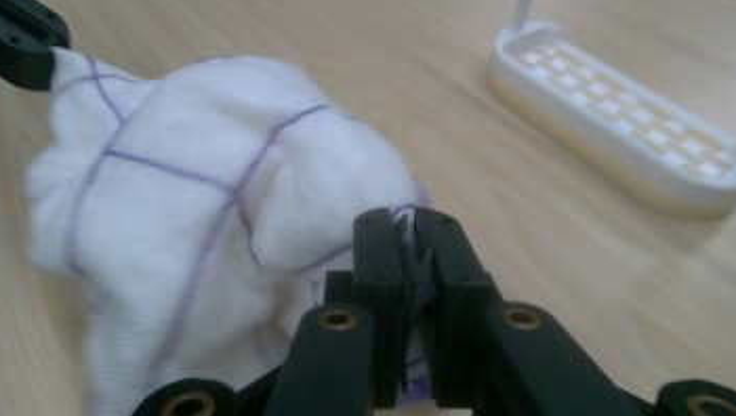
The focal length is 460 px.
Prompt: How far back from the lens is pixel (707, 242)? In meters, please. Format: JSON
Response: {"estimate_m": 0.228}

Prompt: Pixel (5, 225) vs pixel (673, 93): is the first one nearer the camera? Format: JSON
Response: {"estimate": true}

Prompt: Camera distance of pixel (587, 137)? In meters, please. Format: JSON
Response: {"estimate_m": 0.255}

